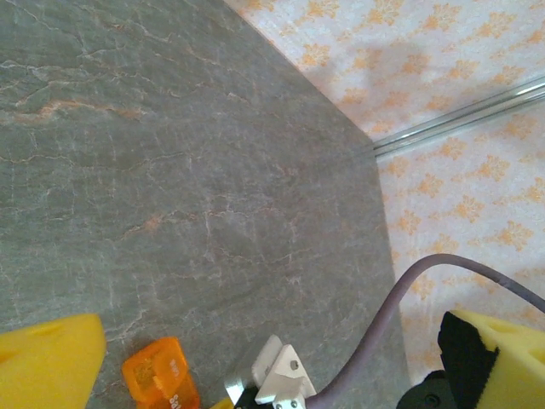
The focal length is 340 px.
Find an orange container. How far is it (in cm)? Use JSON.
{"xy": [160, 375], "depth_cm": 23.2}
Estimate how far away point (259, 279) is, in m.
0.371
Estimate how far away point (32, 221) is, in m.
0.217
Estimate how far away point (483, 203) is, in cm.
67.2
